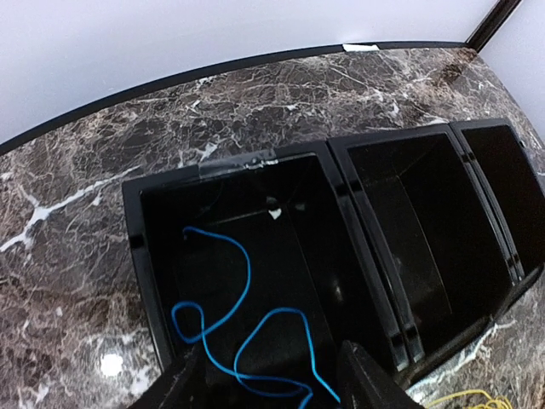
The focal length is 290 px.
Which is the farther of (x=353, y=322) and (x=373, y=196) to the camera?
(x=373, y=196)

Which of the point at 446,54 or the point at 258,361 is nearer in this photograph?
the point at 258,361

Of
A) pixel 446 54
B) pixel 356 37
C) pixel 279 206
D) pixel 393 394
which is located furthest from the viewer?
pixel 446 54

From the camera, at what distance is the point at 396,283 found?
0.14 m

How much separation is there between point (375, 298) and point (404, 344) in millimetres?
32

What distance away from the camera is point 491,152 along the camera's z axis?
255mm

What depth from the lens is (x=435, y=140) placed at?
20.2cm

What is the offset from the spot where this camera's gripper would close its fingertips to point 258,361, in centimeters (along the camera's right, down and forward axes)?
(-0.7, 5.7, 9.6)

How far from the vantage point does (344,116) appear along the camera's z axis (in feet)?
0.94

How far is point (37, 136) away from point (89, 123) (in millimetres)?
72

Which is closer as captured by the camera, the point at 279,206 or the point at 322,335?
the point at 322,335

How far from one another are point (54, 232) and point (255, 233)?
0.17 metres

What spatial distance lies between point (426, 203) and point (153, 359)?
258mm

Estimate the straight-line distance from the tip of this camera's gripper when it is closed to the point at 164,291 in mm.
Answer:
74

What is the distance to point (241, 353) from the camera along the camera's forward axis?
0.19 metres

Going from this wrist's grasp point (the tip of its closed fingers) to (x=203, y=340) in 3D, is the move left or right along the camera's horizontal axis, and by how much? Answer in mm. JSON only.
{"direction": "left", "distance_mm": 46}

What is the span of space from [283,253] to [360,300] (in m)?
0.08

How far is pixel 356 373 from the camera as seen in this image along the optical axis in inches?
2.73

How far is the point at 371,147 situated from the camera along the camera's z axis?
0.18 metres

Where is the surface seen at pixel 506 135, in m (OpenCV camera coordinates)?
(0.256, -0.075, 0.231)

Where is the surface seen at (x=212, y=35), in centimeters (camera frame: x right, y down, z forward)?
(-5.6, -18.1, 27.2)

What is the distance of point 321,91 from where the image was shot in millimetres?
295

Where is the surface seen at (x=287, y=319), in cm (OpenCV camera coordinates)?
(1.6, 8.3, 20.2)

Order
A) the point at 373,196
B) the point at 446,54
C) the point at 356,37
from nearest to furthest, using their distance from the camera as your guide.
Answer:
the point at 373,196
the point at 356,37
the point at 446,54

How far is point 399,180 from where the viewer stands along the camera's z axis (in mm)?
264

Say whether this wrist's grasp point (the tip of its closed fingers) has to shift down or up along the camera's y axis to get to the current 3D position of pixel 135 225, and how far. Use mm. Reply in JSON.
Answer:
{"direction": "up", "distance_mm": 44}

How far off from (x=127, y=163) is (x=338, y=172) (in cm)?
17.4
